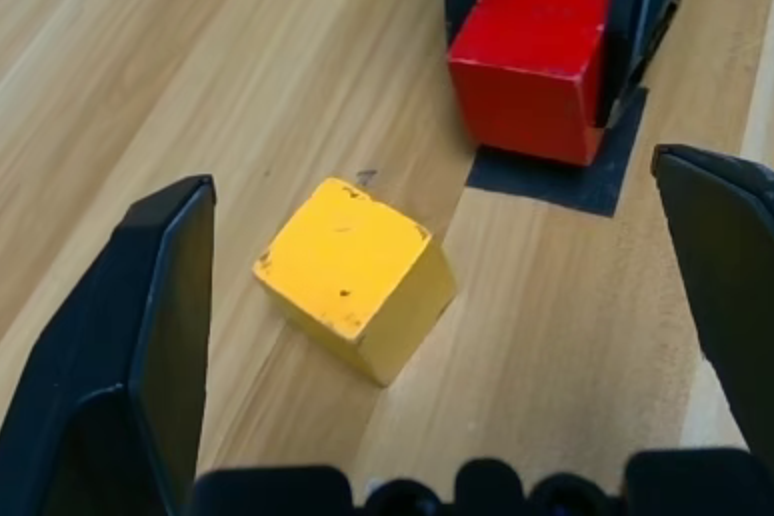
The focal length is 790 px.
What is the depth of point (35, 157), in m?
0.314
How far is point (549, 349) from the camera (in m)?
0.222
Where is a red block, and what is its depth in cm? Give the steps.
Position in the image: (525, 57)
Edge pixels: (448, 62), (600, 72)
Span in the image = sqrt((600 - 448)**2 + (72 - 62)**2) = 152 px
Physical span ~ 4.3 cm
Distance = focal length * physical span / span in the image = 790 * 4.3 / 152 = 22.3 cm
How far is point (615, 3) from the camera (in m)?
0.226
